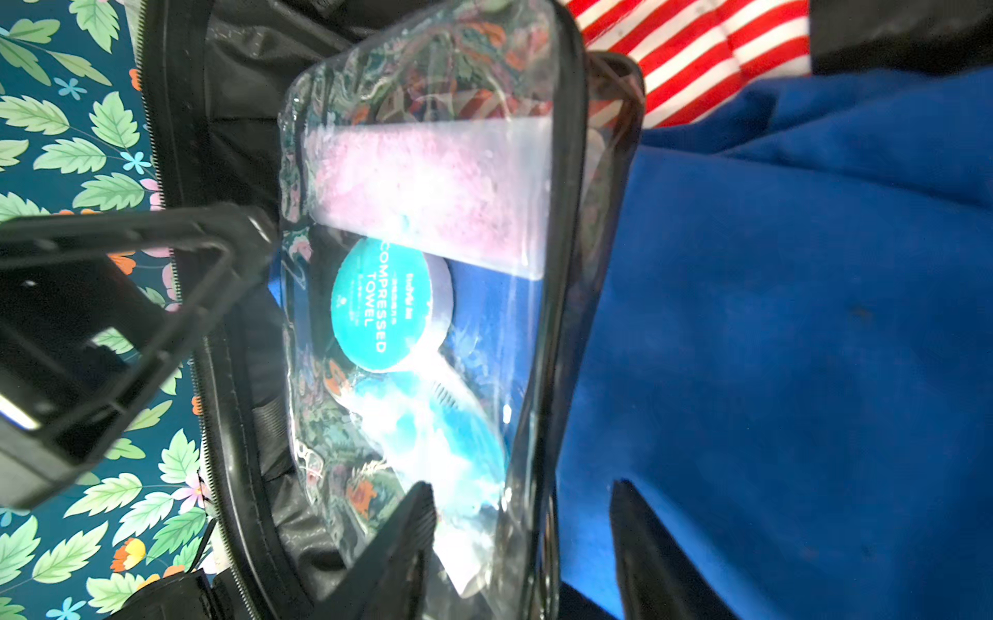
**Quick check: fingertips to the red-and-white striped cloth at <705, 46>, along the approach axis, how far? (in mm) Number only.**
68

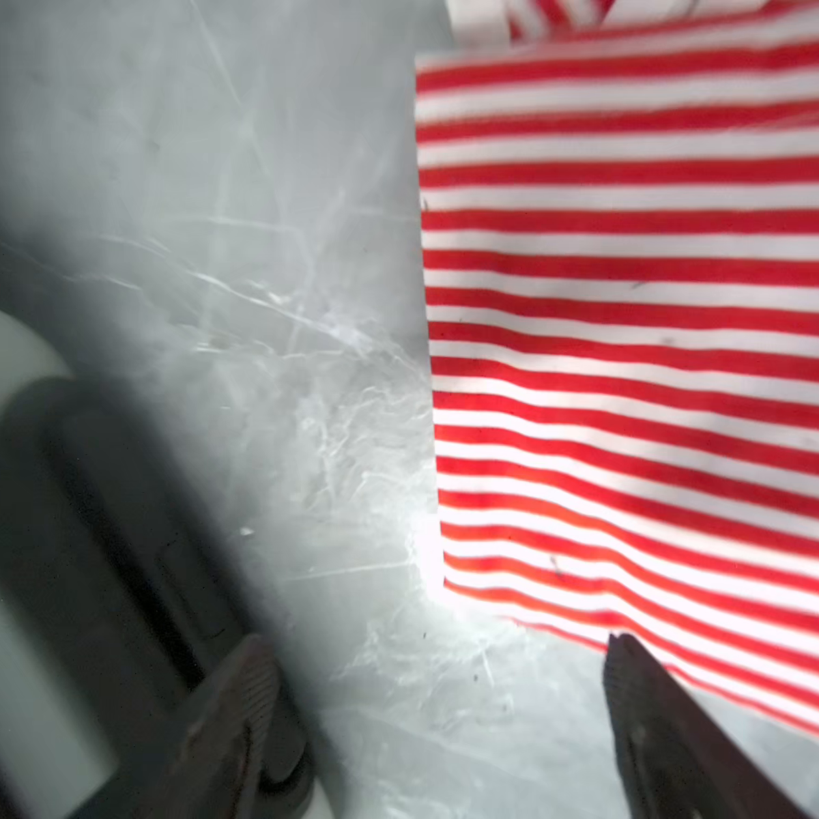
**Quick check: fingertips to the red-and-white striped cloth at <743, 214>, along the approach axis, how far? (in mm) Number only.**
51

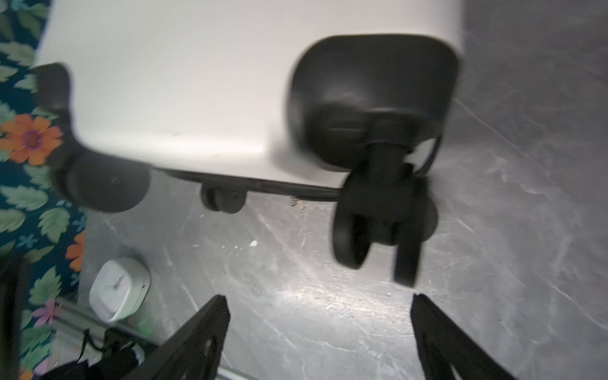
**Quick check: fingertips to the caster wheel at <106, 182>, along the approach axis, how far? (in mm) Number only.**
102

